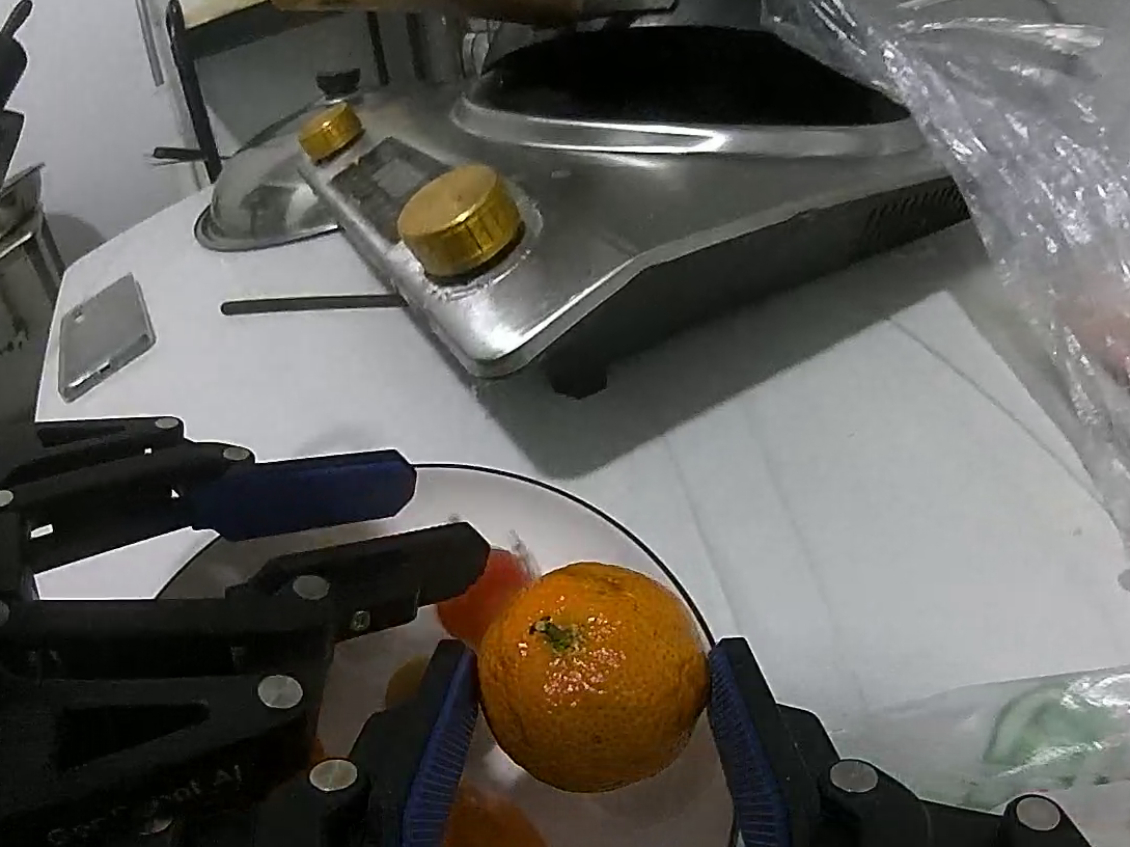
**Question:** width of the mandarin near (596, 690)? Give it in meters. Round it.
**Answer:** 0.04 meters

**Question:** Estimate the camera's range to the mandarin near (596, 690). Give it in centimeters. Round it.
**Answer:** 10 centimeters

